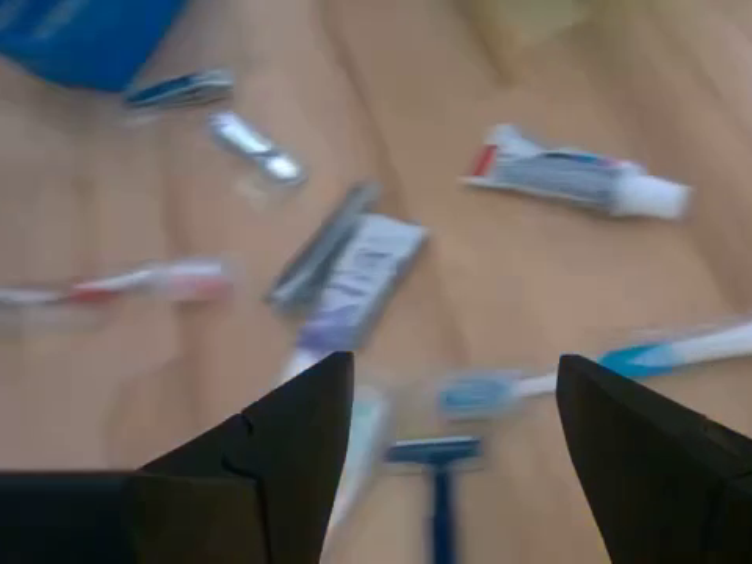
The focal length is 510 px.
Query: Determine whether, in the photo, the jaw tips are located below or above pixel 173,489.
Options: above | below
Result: above
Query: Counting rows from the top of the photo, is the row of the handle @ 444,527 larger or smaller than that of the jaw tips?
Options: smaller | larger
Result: larger
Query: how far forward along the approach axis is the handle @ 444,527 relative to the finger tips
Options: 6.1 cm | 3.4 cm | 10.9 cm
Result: 6.1 cm
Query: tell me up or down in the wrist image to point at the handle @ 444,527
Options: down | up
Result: down
